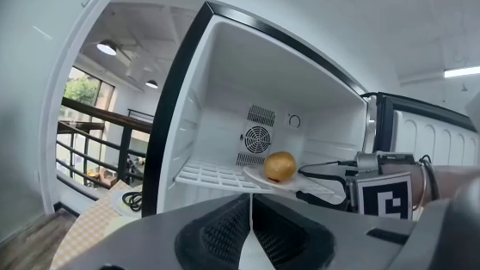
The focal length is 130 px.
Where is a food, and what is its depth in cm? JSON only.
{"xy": [280, 167], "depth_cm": 25.7}
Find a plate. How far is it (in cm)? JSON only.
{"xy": [258, 176], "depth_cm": 26.6}
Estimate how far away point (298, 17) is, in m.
1.197
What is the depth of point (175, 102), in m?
0.137
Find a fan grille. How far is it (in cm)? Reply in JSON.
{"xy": [256, 140], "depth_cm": 38.8}
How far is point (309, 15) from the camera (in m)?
1.253
